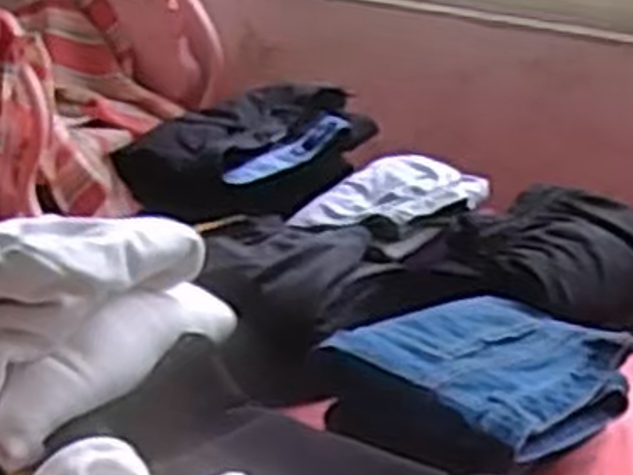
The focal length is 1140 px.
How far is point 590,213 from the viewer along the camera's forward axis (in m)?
1.26

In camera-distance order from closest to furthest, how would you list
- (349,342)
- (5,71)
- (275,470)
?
(275,470) → (349,342) → (5,71)

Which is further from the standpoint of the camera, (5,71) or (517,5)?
(517,5)

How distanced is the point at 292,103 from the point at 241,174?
0.19 m

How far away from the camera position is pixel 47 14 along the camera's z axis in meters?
2.00

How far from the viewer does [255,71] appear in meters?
1.94

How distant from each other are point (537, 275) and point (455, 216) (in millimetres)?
173

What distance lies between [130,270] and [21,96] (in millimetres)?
639

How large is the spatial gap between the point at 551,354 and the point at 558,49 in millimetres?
721

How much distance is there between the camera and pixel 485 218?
1.30 metres

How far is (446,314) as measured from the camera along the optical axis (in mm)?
1130

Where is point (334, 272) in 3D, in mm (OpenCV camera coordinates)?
(18, 35, 1148)

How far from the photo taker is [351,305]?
1.16 m

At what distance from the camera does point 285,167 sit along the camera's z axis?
1387 mm

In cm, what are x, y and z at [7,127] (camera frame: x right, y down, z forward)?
(-42.7, -15.2, 156.9)

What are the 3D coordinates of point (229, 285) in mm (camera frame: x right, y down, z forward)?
(-86, 48, 1129)

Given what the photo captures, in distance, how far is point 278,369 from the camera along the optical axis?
109.8 cm

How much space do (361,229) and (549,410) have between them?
1.078 feet

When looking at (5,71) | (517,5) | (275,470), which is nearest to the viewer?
(275,470)

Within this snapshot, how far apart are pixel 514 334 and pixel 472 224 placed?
236 mm

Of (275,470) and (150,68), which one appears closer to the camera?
(275,470)

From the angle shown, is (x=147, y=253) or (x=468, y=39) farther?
(x=468, y=39)

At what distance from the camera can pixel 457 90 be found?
1.75m
